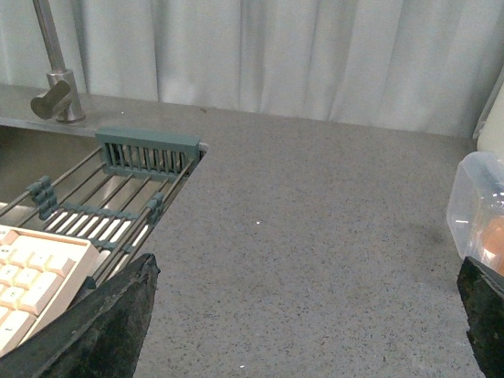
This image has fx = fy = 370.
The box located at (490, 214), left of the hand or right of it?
Right, I think.

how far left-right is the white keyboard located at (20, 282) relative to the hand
Probably 0.223 m left.

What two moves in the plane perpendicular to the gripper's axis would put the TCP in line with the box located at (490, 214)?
Shift 0.177 m right and 0.098 m down.

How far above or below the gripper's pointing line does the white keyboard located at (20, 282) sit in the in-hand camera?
It's 0.147 m down.

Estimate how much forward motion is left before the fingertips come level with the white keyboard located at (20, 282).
0.152 m from the fingertips.

